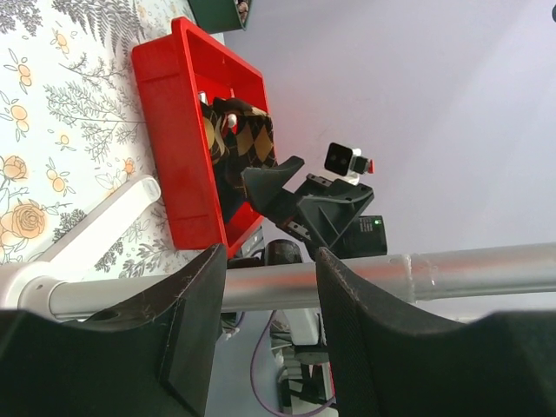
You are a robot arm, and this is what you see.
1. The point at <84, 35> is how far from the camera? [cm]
It's 33.5 centimeters away.
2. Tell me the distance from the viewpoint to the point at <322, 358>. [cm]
Looks like 70.5 centimeters.
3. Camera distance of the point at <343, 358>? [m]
Around 0.093 meters.
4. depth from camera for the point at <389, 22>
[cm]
That's 73.8 centimeters.
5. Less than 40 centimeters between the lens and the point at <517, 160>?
nope
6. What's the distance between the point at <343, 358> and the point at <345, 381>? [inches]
It's about 0.2 inches.
